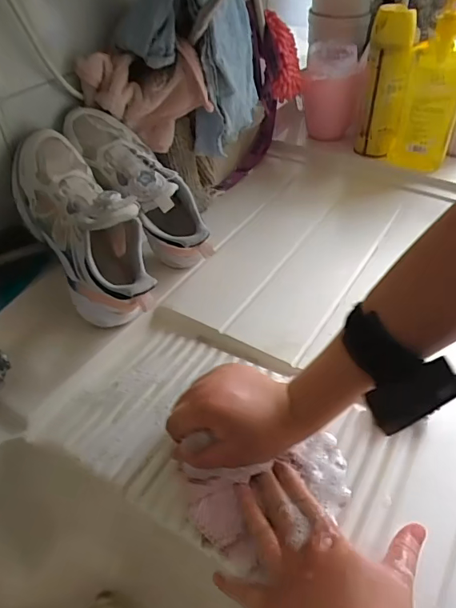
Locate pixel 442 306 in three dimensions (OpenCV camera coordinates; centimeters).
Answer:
(15.1, 0.1, 32.7)

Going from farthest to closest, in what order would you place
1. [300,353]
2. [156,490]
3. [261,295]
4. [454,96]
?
1. [454,96]
2. [261,295]
3. [300,353]
4. [156,490]

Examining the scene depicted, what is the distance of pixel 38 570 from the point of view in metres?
0.589

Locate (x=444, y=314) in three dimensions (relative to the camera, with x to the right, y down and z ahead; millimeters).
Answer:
(154, 7, 331)

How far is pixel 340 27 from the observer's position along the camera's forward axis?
861 millimetres

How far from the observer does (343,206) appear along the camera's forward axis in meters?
0.753

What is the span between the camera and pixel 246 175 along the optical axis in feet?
2.674

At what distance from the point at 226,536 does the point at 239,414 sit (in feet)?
0.328

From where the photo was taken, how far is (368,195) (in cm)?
76.4

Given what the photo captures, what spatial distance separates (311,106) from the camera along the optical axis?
0.826m

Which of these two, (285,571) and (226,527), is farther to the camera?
(226,527)

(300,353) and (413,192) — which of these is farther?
(413,192)

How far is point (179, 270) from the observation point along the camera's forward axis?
0.633 metres

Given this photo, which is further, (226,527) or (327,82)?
(327,82)

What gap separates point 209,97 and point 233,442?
430mm

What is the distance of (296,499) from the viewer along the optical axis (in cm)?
39.4

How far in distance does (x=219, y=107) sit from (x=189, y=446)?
0.435m

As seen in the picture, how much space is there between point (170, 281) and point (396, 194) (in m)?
0.408

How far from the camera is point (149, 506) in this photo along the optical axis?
423mm

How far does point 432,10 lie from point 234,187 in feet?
1.472

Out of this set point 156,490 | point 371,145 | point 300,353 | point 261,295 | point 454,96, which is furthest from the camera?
point 371,145

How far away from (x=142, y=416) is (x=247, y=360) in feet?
0.444

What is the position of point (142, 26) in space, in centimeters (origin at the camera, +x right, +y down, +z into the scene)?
(-9.8, -31.8, 53.3)
